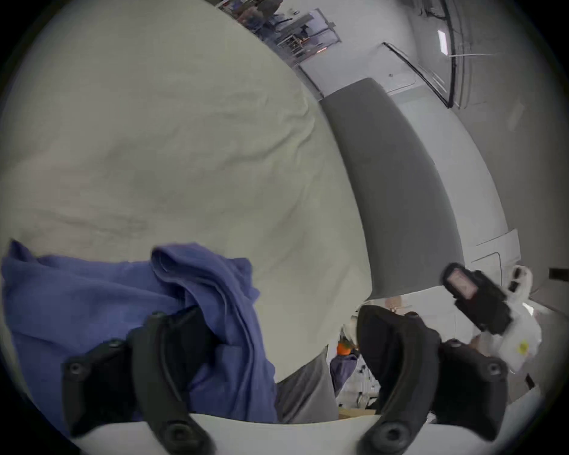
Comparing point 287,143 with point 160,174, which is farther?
point 287,143

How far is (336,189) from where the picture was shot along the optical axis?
677 millimetres

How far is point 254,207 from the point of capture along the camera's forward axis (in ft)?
0.851

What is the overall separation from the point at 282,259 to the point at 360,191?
76.5 centimetres

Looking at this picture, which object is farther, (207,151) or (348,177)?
(348,177)

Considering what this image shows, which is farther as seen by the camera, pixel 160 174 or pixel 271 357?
pixel 271 357

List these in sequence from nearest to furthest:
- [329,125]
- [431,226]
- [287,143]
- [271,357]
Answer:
[271,357]
[287,143]
[431,226]
[329,125]

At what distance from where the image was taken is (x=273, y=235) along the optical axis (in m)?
0.280

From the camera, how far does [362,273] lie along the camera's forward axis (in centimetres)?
64.3

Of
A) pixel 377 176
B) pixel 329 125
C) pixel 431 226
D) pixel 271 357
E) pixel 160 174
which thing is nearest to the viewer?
pixel 160 174

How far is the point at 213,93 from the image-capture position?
0.236 m

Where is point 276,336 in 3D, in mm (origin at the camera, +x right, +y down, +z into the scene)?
(-11, 159, 219)

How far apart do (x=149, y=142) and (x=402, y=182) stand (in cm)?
97.0

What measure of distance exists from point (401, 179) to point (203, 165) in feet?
2.969

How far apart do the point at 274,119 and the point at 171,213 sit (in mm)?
386

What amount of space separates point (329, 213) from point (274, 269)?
329 millimetres

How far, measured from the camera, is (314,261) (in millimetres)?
368

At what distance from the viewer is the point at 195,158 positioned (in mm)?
189

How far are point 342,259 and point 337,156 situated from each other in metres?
0.635

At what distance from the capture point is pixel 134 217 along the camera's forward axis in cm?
12.0

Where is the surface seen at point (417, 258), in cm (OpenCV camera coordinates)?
(62.1, 14.5, 63.8)

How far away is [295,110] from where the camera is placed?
0.590 m

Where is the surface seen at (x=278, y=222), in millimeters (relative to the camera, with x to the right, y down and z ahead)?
(-11, -8, 299)
